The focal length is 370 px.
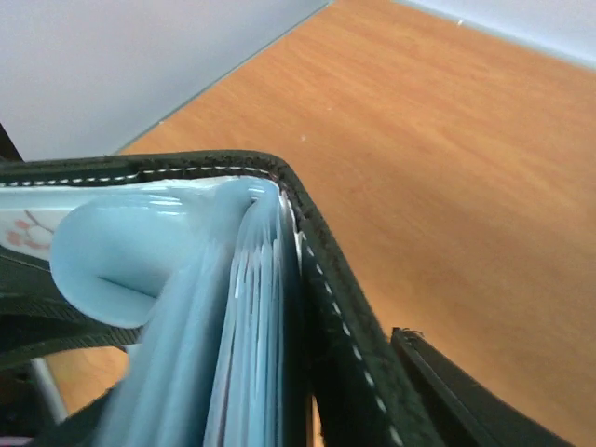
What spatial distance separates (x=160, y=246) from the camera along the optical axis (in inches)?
3.05

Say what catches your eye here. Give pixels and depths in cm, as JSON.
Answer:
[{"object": "whitish card", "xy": [23, 233], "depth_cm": 8.2}]

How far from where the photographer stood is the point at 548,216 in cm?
36.7

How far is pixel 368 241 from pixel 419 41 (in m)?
0.349

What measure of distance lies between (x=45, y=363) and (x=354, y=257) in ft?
1.136

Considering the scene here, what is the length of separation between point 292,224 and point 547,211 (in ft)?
1.310

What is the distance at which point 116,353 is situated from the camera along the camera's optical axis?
377 millimetres

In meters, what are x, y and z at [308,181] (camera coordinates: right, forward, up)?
(0.016, 0.448, 0.048)

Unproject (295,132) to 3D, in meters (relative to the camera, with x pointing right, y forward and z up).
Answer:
(0.000, 0.495, 0.119)

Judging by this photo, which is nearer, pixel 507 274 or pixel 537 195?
pixel 507 274

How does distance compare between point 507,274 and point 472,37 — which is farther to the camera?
point 472,37

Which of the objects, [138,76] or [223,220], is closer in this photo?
[223,220]

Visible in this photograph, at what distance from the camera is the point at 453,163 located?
0.422 m

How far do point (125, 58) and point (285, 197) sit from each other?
1.945 feet

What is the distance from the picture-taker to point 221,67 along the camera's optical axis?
2.177 feet

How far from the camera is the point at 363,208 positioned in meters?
0.413

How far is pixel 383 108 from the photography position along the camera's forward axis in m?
0.488

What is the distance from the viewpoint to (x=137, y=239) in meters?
0.077
